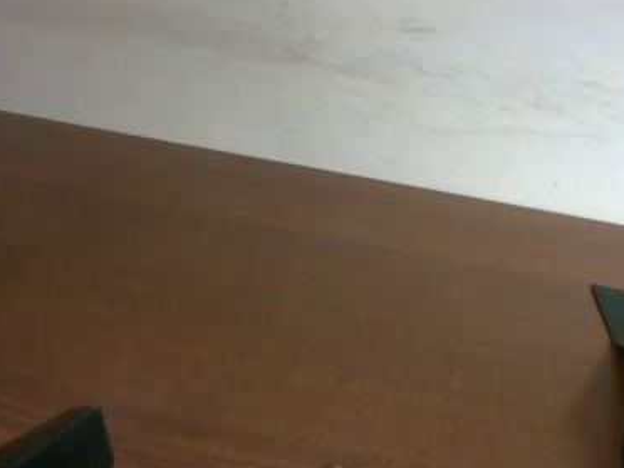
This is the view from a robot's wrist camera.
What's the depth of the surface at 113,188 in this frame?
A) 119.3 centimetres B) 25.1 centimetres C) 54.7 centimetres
C
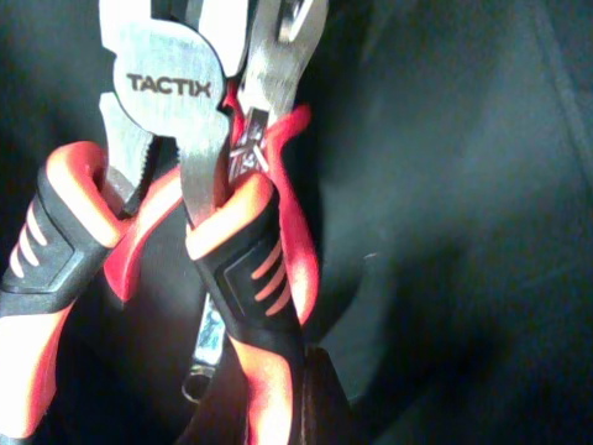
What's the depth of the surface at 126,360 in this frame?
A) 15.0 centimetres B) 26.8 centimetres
A
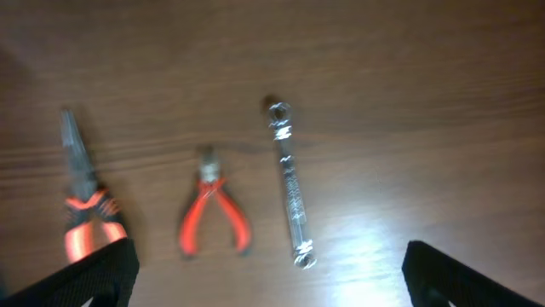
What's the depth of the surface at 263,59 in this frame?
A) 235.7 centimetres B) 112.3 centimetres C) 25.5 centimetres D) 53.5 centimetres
C
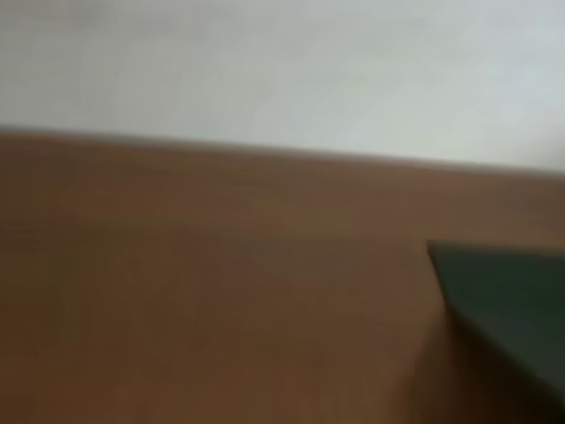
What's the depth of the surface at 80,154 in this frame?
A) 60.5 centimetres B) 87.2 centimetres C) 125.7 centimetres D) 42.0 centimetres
A
